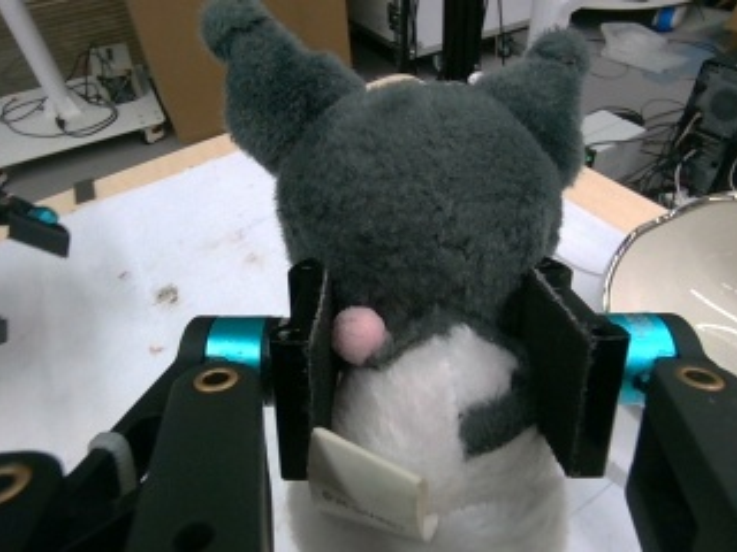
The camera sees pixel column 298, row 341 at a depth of 71 mm.
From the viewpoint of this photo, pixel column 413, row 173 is 74 mm away.
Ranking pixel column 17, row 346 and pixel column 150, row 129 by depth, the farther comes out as pixel column 150, row 129.
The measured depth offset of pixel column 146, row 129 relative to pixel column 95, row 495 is 1766 mm.
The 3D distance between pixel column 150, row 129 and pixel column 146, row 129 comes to 16 mm.
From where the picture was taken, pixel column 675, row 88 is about 1957 mm away.
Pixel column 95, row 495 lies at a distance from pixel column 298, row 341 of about 31 mm.
